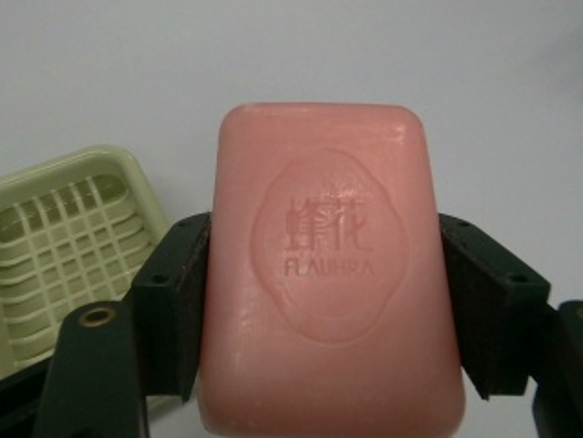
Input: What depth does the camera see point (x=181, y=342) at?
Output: roughly 0.070 meters
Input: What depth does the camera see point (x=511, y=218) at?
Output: roughly 0.233 meters
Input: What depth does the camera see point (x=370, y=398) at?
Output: roughly 0.072 meters
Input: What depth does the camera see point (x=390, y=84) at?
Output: roughly 0.282 meters
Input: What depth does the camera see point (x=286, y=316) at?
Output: roughly 0.076 meters
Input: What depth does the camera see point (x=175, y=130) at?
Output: roughly 0.245 meters
